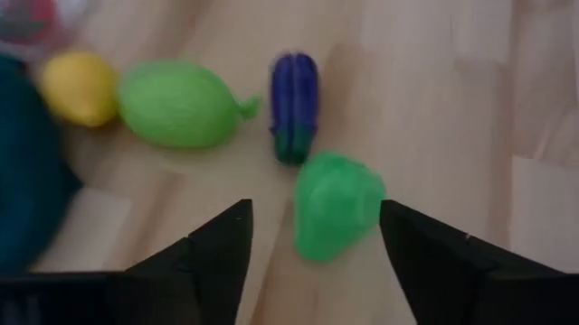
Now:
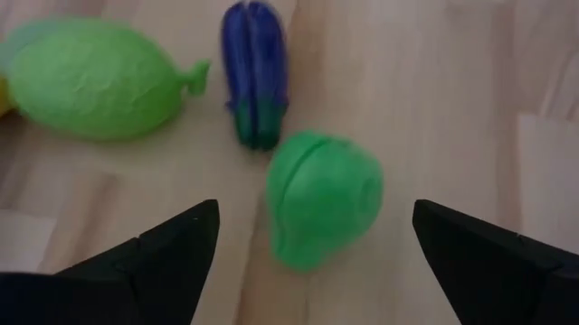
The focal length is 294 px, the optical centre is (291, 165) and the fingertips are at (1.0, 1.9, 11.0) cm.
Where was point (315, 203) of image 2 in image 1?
[329, 207]
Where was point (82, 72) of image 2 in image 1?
[168, 100]
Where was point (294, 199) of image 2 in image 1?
[314, 206]
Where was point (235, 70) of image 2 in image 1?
[279, 103]
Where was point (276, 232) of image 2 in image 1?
[298, 230]
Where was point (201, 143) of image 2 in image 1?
[247, 156]
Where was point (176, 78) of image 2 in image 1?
[235, 108]
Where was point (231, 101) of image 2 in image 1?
[273, 126]
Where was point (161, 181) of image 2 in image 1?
[215, 181]
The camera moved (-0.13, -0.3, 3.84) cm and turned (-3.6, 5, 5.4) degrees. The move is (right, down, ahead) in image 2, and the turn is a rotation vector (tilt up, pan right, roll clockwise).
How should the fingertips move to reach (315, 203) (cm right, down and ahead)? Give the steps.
Match in image 1: (329, 207)
Lens distortion: small
Without the rotation = (329, 207) rotated by (3.6, -5, -5.4) degrees = (306, 186)
Shift in y = 186 - 203 = -17 px
Pixels from centre = 186 - 165 = 21 px
Depth = (focal length * move down - pixels from centre * move ahead) / shift = (294 * (-0.3) - 21 * 3.84) / (-17) = (-88.2 - 80.64) / (-17) = -168.84 / (-17) = 9.9 cm
Right of the camera = (x - centre x) * depth / focal length = (315 - 291) * 9.9 / 294 = 0.8 cm
Down from the camera = (y - centre y) * depth / focal length = (203 - 165) * 9.9 / 294 = 1.3 cm
Offset = (right, down, depth) - fingertips = (0.8, 1.3, 9.9) - (1.0, 1.9, 11.0) = (-0.2, -0.6, -1.1) cm
Between the fingers? yes
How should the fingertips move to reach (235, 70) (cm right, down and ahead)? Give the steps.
Match in image 1: (279, 103)
Lens distortion: small
Without the rotation = (279, 103) rotated by (3.6, -5, -5.4) degrees = (246, 86)
Shift in y = 86 - 70 = 16 px
Pixels from centre = 86 - 165 = -79 px
Depth = (focal length * move down - pixels from centre * move ahead) / shift = (294 * (-0.3) - (-79) * 3.84) / 16 = (-88.2 - (-303.36)) / 16 = 215.16 / 16 = 13.4 cm
Right of the camera = (x - centre x) * depth / focal length = (235 - 291) * 13.4 / 294 = -2.6 cm
Down from the camera = (y - centre y) * depth / focal length = (70 - 165) * 13.4 / 294 = -4.3 cm
Offset = (right, down, depth) - fingertips = (-2.6, -4.3, 13.4) - (1.0, 1.9, 11.0) = (-3.6, -6.2, 2.4) cm
Between the fingers? no
